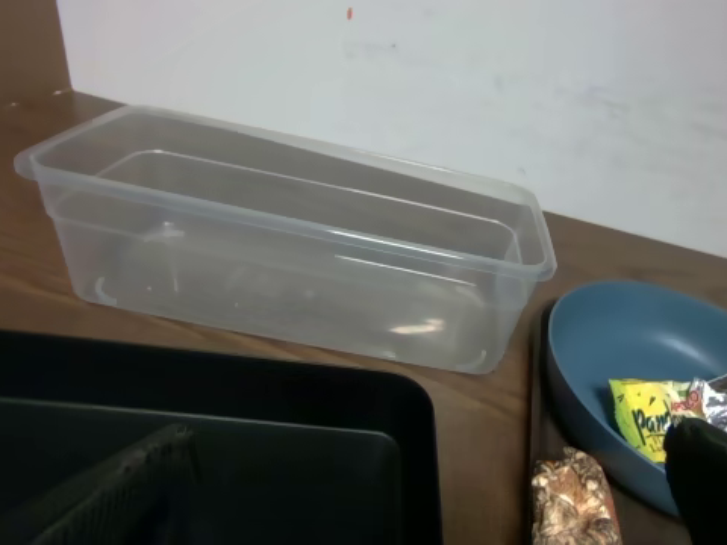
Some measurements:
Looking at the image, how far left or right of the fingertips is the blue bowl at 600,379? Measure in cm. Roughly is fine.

right: 12 cm

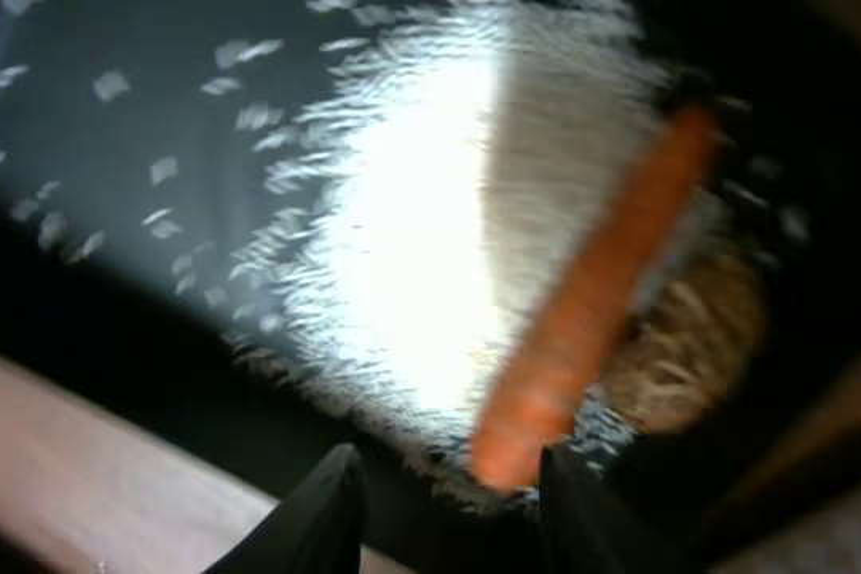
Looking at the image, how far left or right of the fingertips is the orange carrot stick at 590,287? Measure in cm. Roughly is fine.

right: 5 cm

